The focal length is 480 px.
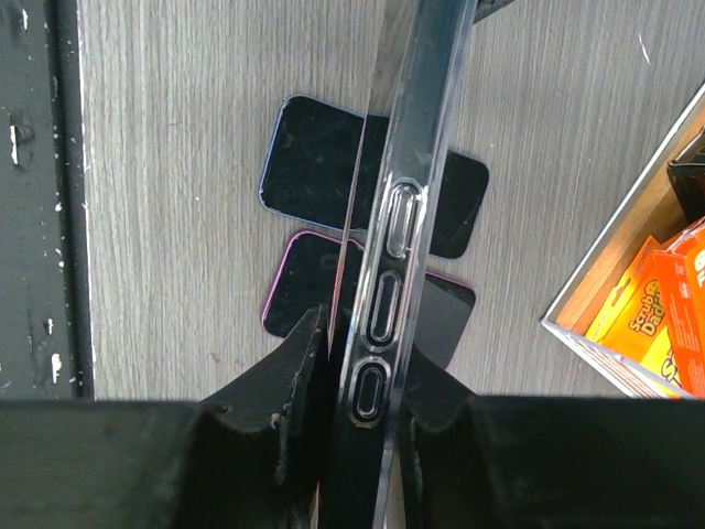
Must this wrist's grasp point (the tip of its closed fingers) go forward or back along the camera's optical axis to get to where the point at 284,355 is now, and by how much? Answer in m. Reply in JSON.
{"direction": "back", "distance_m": 0.045}

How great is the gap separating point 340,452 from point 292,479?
1.4cm

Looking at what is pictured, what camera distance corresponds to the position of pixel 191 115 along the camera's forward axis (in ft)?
0.871

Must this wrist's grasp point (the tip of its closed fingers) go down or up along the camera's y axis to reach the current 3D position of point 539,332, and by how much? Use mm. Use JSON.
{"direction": "down", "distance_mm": 38}

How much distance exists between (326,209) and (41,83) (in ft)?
0.529

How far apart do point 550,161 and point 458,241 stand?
0.318ft

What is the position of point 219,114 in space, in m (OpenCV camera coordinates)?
(-0.075, -0.085, 0.270)

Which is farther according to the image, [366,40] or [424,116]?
[366,40]

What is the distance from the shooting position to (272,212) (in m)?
0.292

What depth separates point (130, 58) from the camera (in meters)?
0.250

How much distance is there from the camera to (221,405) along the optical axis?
0.075 metres

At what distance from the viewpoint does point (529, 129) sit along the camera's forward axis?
0.335 metres

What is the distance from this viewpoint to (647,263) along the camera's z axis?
1.254ft

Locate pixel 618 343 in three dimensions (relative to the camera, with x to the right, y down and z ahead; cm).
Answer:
(21.1, 6.2, 37.0)

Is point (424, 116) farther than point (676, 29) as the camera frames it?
No

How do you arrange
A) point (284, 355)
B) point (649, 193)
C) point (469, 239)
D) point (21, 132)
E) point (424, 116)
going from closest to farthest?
point (424, 116), point (284, 355), point (21, 132), point (469, 239), point (649, 193)

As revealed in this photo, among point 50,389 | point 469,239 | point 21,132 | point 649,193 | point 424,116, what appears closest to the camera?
point 424,116

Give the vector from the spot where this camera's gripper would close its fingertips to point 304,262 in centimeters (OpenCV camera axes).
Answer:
(-3.0, -1.8, 14.8)

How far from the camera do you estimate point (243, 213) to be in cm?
28.7

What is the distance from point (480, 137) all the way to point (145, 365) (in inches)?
10.32

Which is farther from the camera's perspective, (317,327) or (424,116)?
(317,327)

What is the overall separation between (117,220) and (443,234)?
200mm

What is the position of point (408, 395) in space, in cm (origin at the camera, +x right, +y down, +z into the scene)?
(1.0, 2.2, 8.2)

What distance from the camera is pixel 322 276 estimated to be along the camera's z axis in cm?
30.2

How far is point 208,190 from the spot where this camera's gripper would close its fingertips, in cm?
16.5

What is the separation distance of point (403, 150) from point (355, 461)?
2.05 inches

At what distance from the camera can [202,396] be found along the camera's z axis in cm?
30.6
